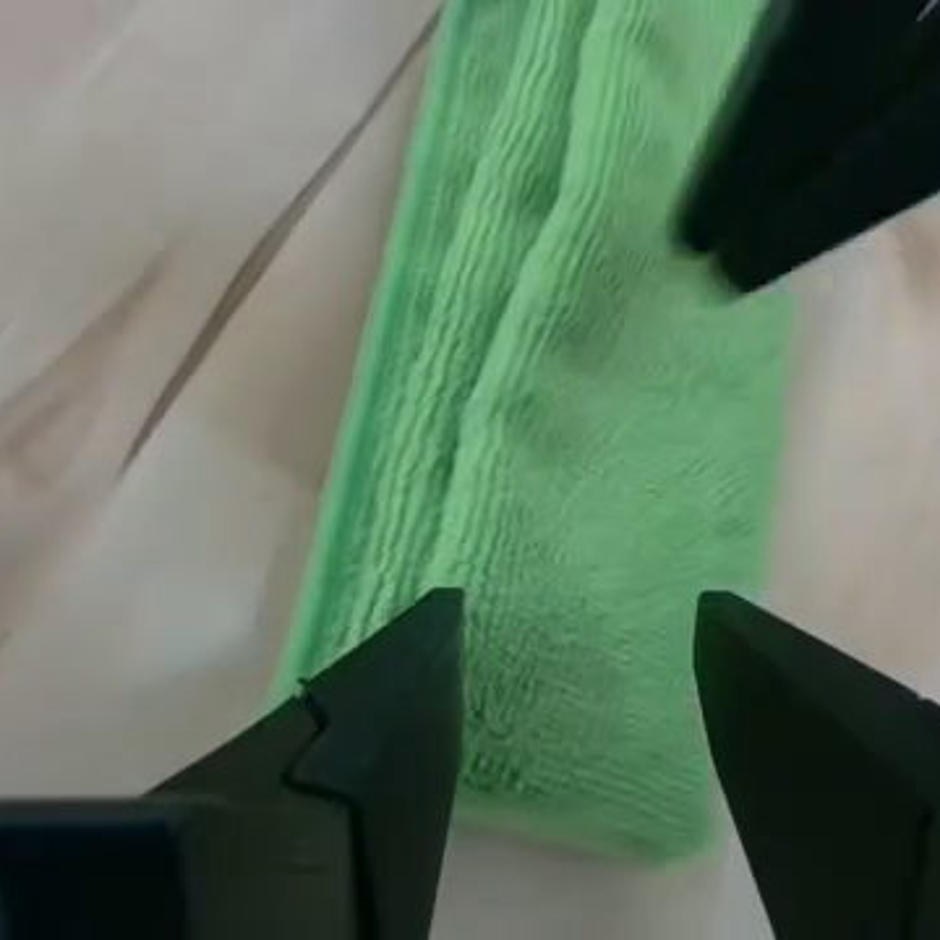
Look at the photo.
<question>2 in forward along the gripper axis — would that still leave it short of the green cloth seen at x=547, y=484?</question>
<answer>No.</answer>
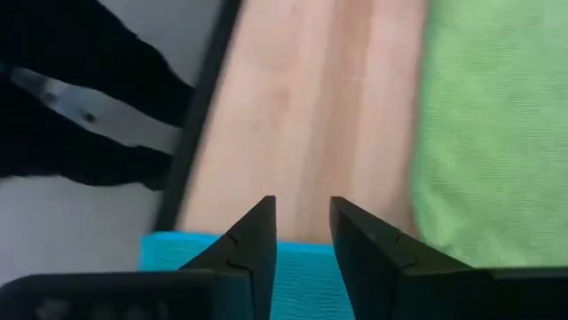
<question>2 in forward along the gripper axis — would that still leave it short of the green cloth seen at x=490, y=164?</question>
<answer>No.</answer>
